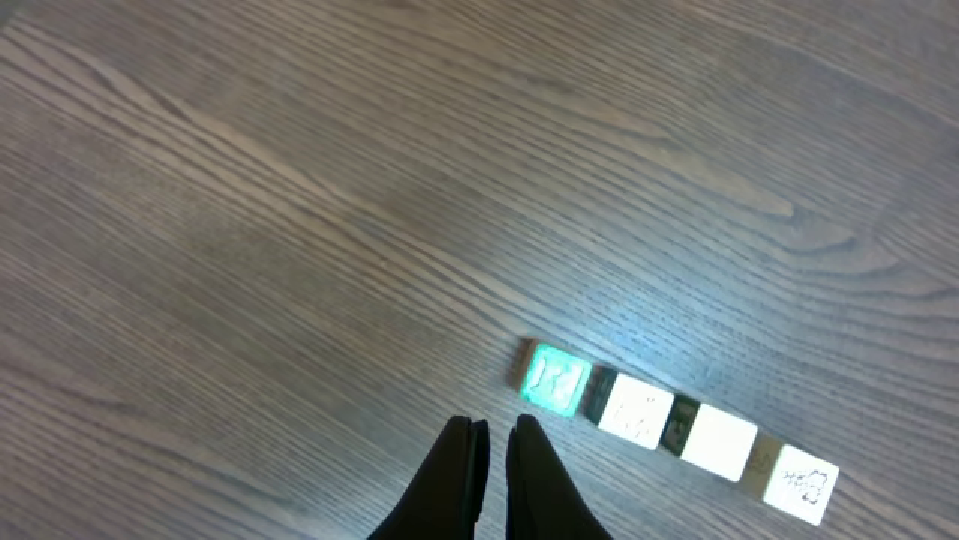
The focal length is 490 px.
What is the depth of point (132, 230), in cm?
28.2
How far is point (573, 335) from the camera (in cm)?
27.5
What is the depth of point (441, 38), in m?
0.29
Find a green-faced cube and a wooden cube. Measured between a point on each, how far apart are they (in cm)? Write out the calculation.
Green-faced cube: at (558, 375), depth ≈ 24.3 cm
Wooden cube: at (787, 477), depth ≈ 23.8 cm
Difference in the image plane ≈ 12.3 cm
Depth difference = 24.3 − 23.8 = 0.5 cm
Straight-line distance = √(difference in the image plane² + depth difference²) = √(12.3² + 0.5²) = 12.3 cm
